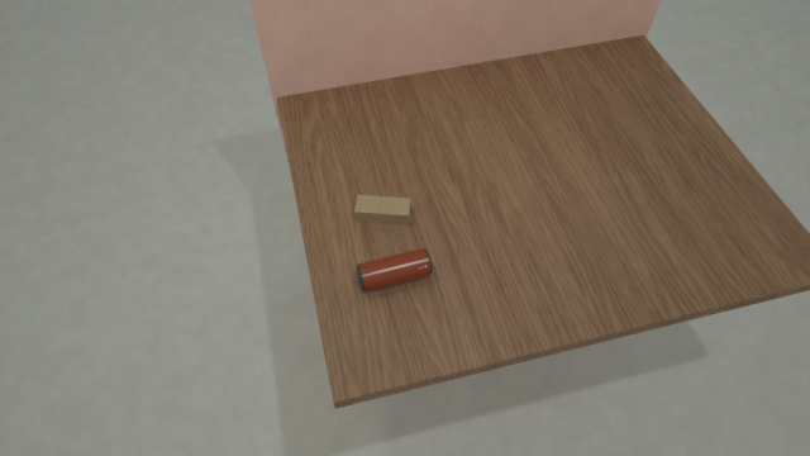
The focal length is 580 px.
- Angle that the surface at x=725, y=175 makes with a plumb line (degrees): 90
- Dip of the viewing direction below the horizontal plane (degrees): 53
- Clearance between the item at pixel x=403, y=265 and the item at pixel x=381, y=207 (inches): 3.4
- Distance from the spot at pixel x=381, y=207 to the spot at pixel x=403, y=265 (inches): 6.3
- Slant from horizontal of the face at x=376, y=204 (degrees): 0
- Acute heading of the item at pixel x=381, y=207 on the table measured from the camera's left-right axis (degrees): 5
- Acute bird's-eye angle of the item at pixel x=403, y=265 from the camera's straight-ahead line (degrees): 74
